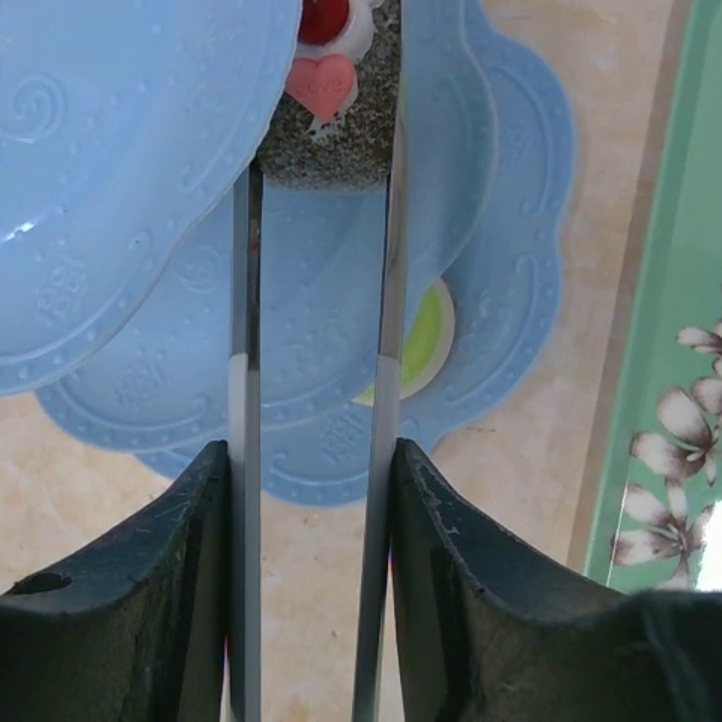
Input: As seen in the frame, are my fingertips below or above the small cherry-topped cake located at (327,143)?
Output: below
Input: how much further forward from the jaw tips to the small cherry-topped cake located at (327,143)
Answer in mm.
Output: 48 millimetres
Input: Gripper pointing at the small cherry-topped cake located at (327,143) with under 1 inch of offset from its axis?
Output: no
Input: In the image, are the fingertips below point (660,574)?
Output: no
